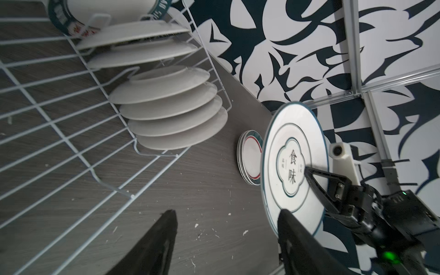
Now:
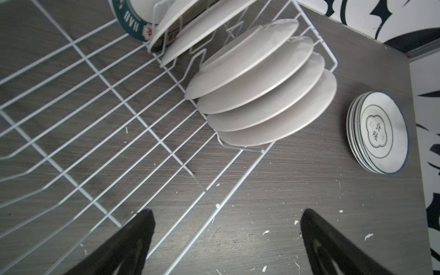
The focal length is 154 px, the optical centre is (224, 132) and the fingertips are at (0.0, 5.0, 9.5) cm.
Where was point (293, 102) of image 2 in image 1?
[201, 122]
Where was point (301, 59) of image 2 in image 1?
[210, 97]
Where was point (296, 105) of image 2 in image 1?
[203, 125]
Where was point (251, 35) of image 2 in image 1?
[180, 72]
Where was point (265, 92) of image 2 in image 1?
[183, 112]
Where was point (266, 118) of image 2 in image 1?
[181, 130]
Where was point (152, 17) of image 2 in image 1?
[87, 21]
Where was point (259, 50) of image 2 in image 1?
[184, 83]
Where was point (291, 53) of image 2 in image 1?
[204, 91]
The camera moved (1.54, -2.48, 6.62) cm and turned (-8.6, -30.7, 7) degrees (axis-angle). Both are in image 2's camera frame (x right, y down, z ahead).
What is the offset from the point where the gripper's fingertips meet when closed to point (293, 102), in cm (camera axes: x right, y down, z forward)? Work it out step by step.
Same point in image 1: (201, 122)
Lens distortion: small
Without the rotation = (201, 122) rotated by (8.6, 30.7, -7) degrees = (284, 94)
Disparity in x = 284 - 293 = -9 px, too small to triangulate
Estimated depth ~ 15.8 cm
Right of the camera ~ 7.1 cm
Down from the camera ~ -2.9 cm
From the fingertips = (right, down, depth) - fingertips = (7.1, -2.9, 15.8) - (0.0, 5.0, 9.5) = (7.1, -7.9, 6.3) cm
Between the fingers? no
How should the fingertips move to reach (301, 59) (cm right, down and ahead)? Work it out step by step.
Same point in image 1: (210, 97)
Lens distortion: small
Without the rotation = (210, 97) rotated by (8.6, 30.7, -7) degrees = (292, 63)
Disparity in x = 292 - 301 = -9 px, too small to triangulate
Estimated depth ~ 16.2 cm
Right of the camera ~ 8.2 cm
Down from the camera ~ -7.2 cm
From the fingertips = (right, down, depth) - fingertips = (8.2, -7.2, 16.2) - (0.0, 5.0, 9.5) = (8.2, -12.2, 6.7) cm
Between the fingers? no
